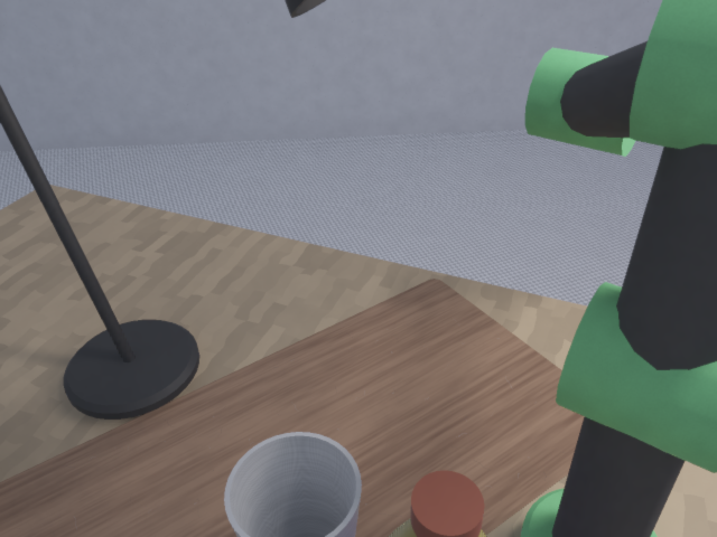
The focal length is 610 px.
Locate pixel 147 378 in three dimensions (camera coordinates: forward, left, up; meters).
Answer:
(0.558, 0.192, -0.100)

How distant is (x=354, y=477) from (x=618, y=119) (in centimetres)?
25.3

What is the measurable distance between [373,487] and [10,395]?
351 mm

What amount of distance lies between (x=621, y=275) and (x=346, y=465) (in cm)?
169.8

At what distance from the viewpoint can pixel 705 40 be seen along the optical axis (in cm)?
20.7

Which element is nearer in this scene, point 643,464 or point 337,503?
point 643,464

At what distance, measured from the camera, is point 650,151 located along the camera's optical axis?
2528 millimetres

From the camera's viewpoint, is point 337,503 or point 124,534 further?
point 124,534

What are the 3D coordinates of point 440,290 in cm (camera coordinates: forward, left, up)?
(67.6, -9.0, -2.4)

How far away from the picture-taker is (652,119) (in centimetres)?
22.9

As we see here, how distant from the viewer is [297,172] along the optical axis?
2.479 metres

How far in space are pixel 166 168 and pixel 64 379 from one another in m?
2.117

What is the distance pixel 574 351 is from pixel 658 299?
0.156ft

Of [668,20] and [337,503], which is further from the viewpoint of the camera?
[337,503]

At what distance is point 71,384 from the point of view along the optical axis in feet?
1.822

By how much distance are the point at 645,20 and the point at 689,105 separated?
2.656 m

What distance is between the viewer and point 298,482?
409 millimetres

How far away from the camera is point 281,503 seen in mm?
414

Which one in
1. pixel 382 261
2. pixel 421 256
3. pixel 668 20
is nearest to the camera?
pixel 668 20

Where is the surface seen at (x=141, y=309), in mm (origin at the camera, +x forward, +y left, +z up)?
(667, 235, -44)

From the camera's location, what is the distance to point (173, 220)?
0.812m

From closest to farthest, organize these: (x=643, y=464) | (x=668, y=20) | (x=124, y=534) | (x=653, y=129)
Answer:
(x=668, y=20)
(x=653, y=129)
(x=643, y=464)
(x=124, y=534)

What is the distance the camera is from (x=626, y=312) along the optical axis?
0.282m
